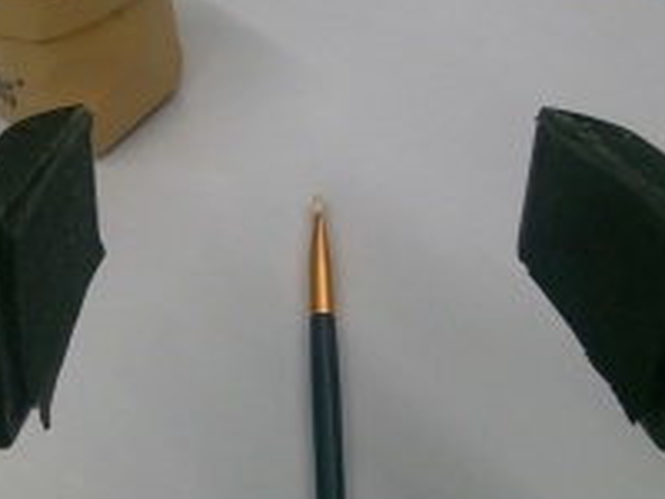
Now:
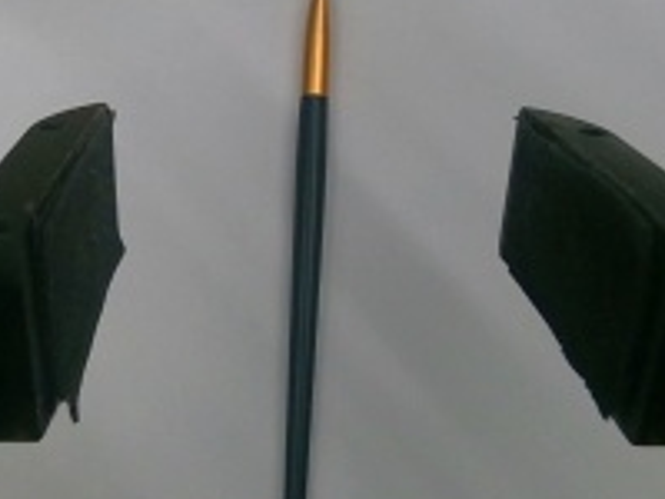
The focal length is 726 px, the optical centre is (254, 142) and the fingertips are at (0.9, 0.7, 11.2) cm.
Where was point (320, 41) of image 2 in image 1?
[323, 268]
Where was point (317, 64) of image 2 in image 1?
[322, 288]
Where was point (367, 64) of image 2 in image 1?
[369, 279]
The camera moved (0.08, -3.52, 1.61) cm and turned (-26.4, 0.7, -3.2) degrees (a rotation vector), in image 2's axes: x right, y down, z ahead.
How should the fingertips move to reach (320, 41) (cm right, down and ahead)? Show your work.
Match in image 1: (323, 268)
Lens distortion: small
With the camera's turn undone = (323, 268) rotated by (26.4, -0.7, 3.2) degrees = (318, -70)
Parallax in y = -70 - 41 = -111 px
Pixels from centre = -70 - 142 = -212 px
Depth = (focal length × move down - pixels from centre × move ahead) / parallax = (726 × (-3.52) - (-212) × 1.61) / (-111) = (-2555.52 - (-341.32)) / (-111) = -2214.2 / (-111) = 19.9 cm
Right of the camera = (x - centre x) × depth / focal length = (320 - 254) × 19.9 / 726 = 1.8 cm
Down from the camera = (y - centre y) × depth / focal length = (41 - 142) × 19.9 / 726 = -2.8 cm
From the fingertips = (right, down, depth) - fingertips = (1.8, -2.8, 19.9) - (0.9, 0.7, 11.2) = (0.9, -3.5, 8.7) cm
Is that point where the fingertips would close? no
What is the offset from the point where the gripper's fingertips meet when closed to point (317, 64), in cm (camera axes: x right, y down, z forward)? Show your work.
Match in image 1: (322, 288)
Lens distortion: small
With the camera's turn undone = (322, 288) rotated by (26.4, -0.7, 3.2) degrees = (315, -49)
Parallax in y = -49 - 64 = -113 px
Pixels from centre = -49 - 142 = -191 px
Depth = (focal length × move down - pixels from centre × move ahead) / parallax = (726 × (-3.52) - (-191) × 1.61) / (-113) = (-2555.52 - (-307.51)) / (-113) = -2248.01 / (-113) = 19.9 cm
Right of the camera = (x - centre x) × depth / focal length = (317 - 254) × 19.9 / 726 = 1.7 cm
Down from the camera = (y - centre y) × depth / focal length = (64 - 142) × 19.9 / 726 = -2.1 cm
From the fingertips = (right, down, depth) - fingertips = (1.7, -2.1, 19.9) - (0.9, 0.7, 11.2) = (0.8, -2.8, 8.7) cm
Is that point where the fingertips would close? no
